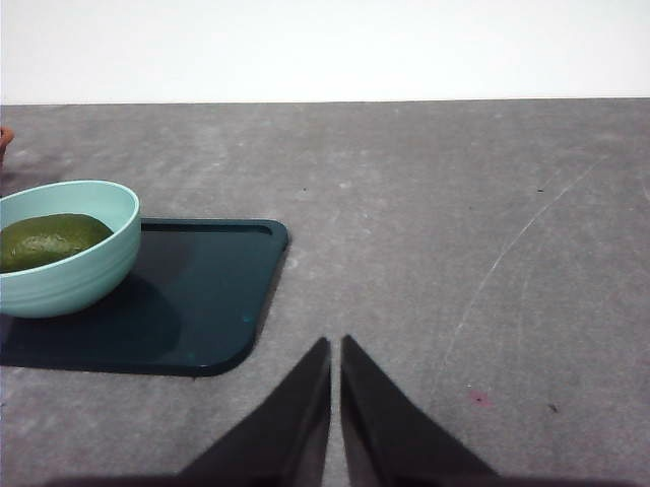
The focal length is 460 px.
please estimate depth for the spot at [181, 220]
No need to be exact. about 40 centimeters
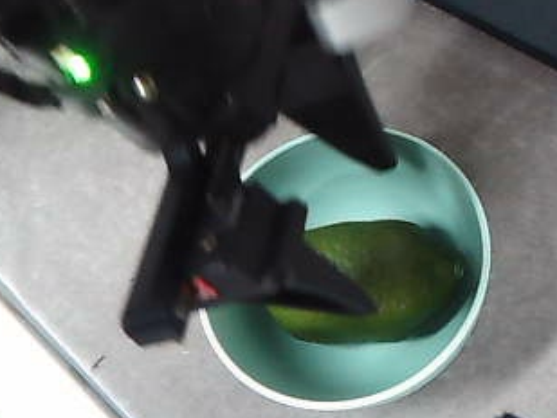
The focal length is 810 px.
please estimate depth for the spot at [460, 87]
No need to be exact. about 40 centimeters
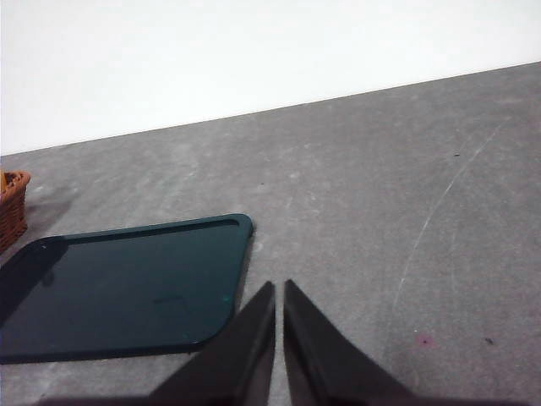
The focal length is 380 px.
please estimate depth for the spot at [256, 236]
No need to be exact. about 37 centimeters
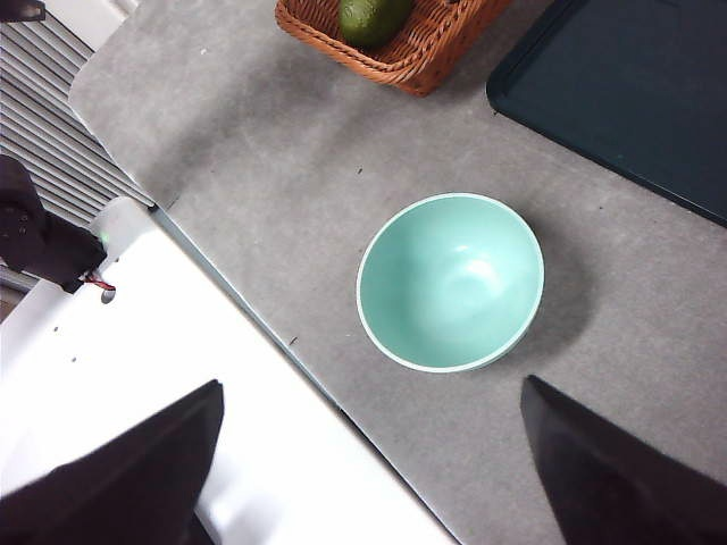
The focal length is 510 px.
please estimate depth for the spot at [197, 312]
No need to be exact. about 46 centimeters
